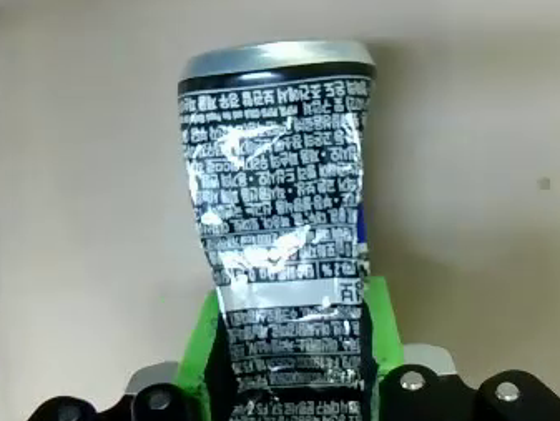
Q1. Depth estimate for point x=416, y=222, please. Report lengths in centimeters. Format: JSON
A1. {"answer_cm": 17.5}

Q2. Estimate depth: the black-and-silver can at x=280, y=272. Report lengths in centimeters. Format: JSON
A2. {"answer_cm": 14.3}

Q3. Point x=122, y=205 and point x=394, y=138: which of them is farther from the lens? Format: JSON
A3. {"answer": "point x=122, y=205"}

